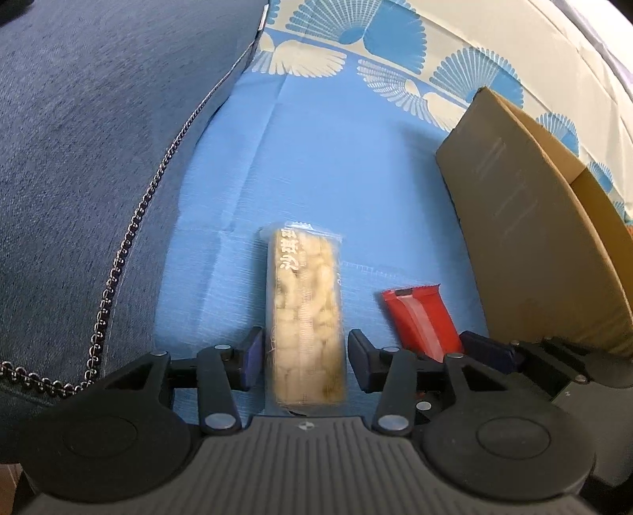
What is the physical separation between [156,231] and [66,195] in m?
0.086

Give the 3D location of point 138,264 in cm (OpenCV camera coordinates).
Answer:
(-9.5, 0.0, 14.5)

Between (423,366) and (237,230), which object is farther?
(237,230)

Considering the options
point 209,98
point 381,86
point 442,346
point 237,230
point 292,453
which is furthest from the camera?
point 381,86

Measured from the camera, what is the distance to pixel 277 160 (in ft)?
0.879

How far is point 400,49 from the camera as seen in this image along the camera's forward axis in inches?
17.45

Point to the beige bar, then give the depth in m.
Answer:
(304, 317), 0.154 m

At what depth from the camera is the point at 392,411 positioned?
6.3 centimetres

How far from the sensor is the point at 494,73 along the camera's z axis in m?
0.452

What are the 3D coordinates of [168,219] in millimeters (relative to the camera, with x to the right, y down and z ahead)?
(-98, -32, 189)

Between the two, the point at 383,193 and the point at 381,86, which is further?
the point at 381,86

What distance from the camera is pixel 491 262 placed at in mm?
241

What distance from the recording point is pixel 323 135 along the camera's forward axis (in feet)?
1.024

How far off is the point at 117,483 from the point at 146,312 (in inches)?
4.93

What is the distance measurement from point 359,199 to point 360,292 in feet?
0.328

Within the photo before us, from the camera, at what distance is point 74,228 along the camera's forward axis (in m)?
0.091

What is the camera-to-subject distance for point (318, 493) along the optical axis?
3.8cm

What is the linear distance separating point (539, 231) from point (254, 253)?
0.228m
